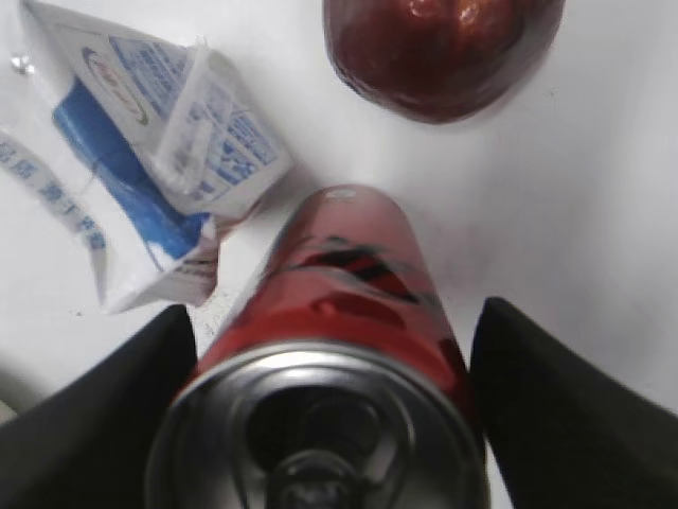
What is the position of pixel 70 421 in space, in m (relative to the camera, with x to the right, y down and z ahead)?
(-0.039, 0.027, 0.076)

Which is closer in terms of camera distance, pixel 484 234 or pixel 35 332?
pixel 484 234

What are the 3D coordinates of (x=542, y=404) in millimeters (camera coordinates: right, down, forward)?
(33, 28, 86)

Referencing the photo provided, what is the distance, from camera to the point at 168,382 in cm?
10.3

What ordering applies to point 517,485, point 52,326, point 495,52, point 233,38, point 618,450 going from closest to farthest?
point 618,450 < point 517,485 < point 495,52 < point 233,38 < point 52,326

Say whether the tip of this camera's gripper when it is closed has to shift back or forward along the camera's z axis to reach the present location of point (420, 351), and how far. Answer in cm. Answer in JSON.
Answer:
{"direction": "back", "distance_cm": 3.7}

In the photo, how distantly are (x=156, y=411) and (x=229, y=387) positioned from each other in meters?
0.026

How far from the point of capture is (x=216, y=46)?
204 mm

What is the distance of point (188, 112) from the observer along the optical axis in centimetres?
14.4

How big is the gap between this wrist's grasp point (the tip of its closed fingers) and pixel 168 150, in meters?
0.060

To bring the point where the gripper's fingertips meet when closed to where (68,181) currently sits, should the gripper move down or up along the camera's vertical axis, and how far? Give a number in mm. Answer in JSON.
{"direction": "up", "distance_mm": 37}

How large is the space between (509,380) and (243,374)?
5.2 cm

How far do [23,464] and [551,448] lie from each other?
0.075 meters

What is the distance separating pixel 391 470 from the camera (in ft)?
0.267

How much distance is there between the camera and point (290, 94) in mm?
207

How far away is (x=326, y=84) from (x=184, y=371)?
0.132 metres

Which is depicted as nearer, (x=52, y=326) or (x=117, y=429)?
(x=117, y=429)

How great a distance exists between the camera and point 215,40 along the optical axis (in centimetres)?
20.3

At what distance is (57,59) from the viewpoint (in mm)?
104

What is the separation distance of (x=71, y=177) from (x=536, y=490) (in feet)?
0.356

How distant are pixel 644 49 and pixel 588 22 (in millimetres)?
24

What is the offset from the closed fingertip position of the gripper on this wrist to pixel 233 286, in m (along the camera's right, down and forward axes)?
(-0.046, -0.003, 0.106)

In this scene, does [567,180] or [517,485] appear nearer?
[517,485]

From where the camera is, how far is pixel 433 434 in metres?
0.079

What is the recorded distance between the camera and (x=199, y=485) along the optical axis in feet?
0.279

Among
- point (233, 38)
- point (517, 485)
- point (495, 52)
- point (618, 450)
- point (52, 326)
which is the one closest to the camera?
point (618, 450)

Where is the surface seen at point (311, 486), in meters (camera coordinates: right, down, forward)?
(-0.004, 0.035, 0.073)
